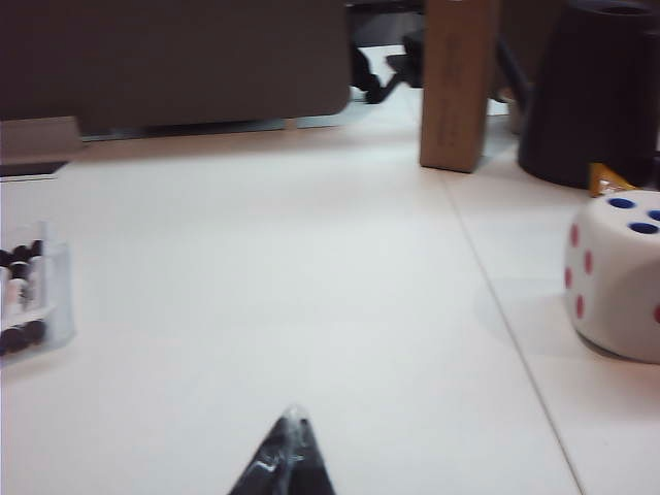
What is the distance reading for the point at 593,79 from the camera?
1.477 ft

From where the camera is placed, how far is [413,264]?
1.280ft

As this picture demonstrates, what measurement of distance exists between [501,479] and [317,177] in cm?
40.6

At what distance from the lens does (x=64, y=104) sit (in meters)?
0.709

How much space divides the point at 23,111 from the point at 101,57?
0.163 meters

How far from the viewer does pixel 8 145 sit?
716 mm

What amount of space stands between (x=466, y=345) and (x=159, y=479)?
0.193 meters

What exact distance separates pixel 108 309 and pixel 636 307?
1.181 ft

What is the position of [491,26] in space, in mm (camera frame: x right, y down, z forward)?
(157, -222, 477)

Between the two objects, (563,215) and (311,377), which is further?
(563,215)

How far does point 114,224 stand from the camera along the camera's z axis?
1.624 ft

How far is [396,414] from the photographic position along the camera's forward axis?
26.2cm

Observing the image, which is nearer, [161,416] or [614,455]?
[614,455]

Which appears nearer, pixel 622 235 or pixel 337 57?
pixel 622 235

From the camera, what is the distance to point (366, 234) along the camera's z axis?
0.438m

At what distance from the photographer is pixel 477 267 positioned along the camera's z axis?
37.9cm

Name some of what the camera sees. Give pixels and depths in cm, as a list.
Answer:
- box (59, 293): 38.9 cm
- large die (619, 274): 26.3 cm

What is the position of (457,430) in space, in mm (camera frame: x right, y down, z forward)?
(65, 98, 251)
